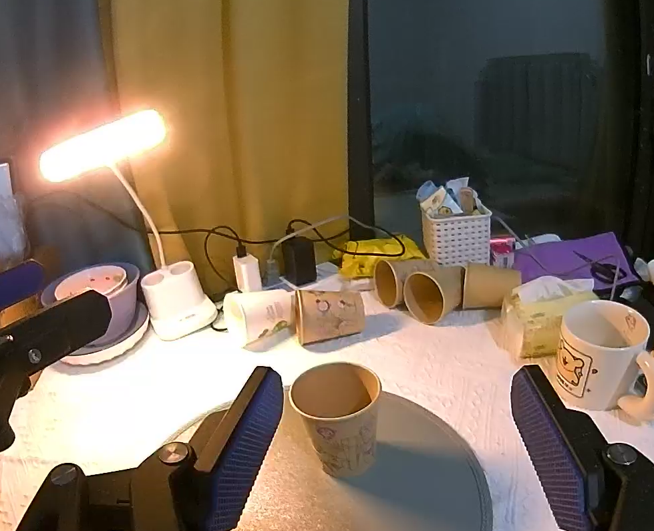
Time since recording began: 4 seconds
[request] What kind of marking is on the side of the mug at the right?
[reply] A cartoon bear drawing
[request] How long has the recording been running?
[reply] 4 seconds
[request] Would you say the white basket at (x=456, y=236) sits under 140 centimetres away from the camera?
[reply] yep
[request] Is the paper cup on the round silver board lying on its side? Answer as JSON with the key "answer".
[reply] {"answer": "no"}
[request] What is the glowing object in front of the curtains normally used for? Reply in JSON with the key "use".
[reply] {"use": "lighting up a desk or table"}
